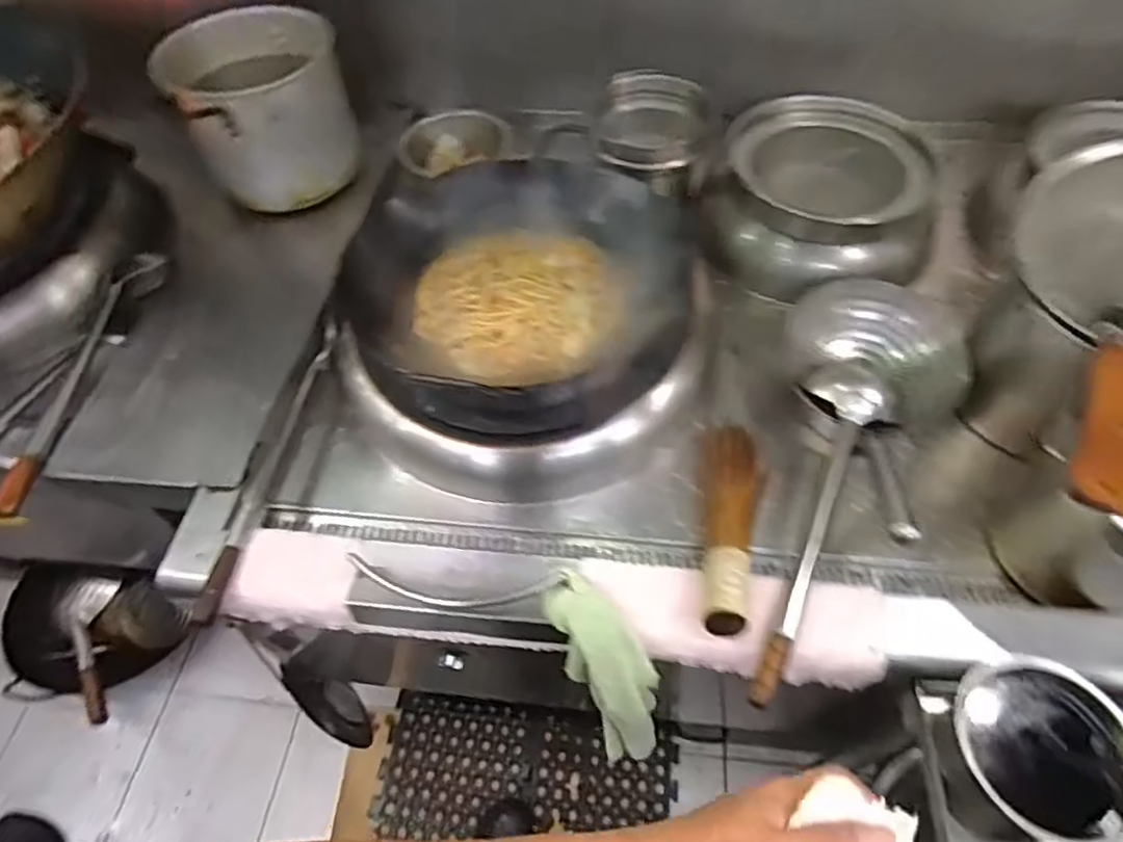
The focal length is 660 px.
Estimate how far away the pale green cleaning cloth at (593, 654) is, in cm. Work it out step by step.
Edge pixels: (562, 572), (651, 754)
Real size ~ 21.7 cm
Size in pixels = sqrt((651 - 562)**2 + (754 - 572)**2) = 203 px
Distance from the camera = focal length * real size / size in pixels = 660 * 21.7 / 203 = 70.6 cm
